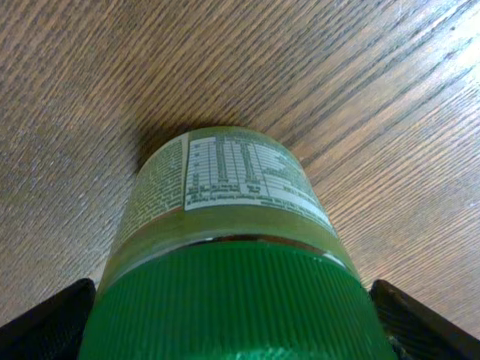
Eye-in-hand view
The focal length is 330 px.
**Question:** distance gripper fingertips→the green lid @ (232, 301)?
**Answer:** 4.5 cm

